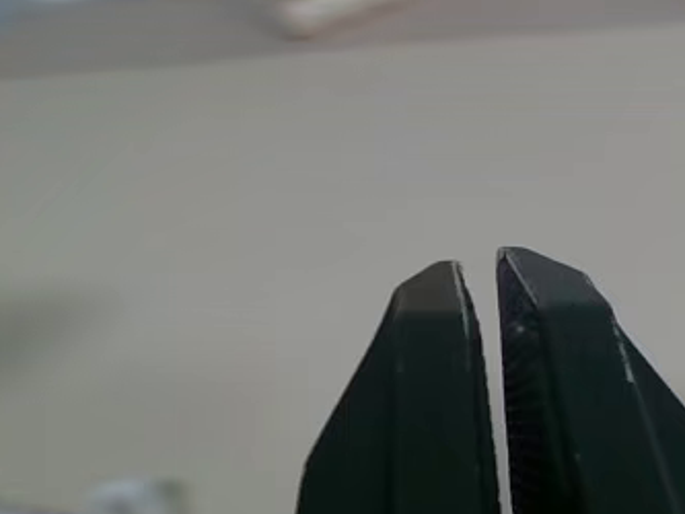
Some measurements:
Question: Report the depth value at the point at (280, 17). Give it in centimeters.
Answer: 52.3

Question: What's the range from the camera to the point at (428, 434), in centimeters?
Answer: 6.5

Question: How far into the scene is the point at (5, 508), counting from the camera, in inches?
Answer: 9.2

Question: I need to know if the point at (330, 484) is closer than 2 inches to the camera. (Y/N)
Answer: N

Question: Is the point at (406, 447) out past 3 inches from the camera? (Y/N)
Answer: N

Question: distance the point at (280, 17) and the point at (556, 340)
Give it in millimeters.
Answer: 485

